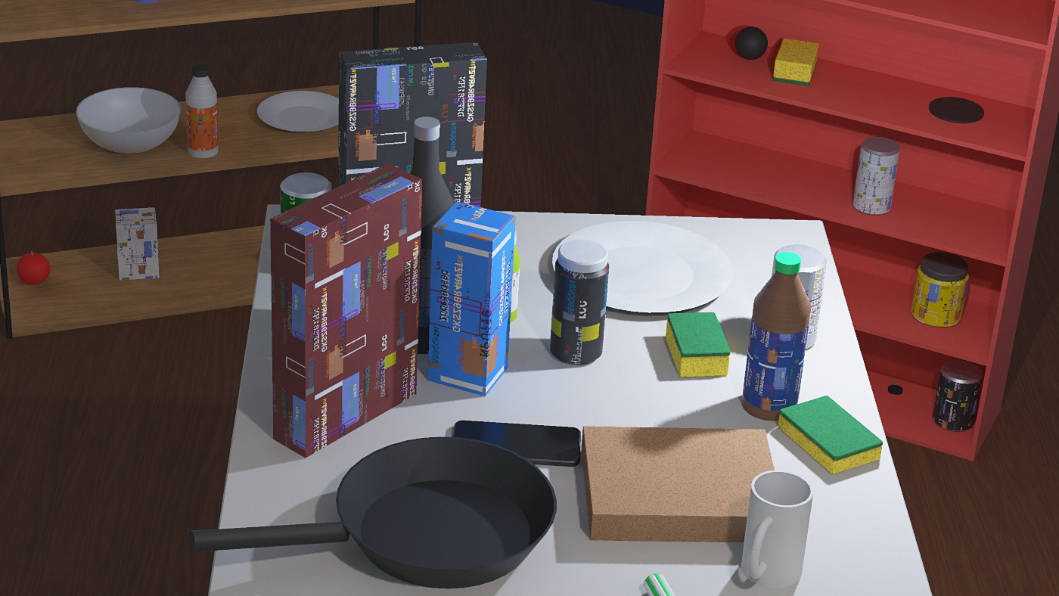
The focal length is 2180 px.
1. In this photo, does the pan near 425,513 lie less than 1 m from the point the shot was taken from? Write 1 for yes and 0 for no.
0
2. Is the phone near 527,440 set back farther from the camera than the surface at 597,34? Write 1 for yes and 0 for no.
0
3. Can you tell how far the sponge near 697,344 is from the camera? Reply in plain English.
I'd say 2.68 m.
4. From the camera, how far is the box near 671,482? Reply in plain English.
Depth: 2.43 m.
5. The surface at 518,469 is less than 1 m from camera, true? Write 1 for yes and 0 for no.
0
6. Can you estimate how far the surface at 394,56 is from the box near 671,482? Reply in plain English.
It comes to 0.69 m.
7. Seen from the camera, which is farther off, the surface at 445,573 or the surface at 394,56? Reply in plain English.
The surface at 394,56 is further.
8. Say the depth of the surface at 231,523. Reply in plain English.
Estimated at 2.38 m.
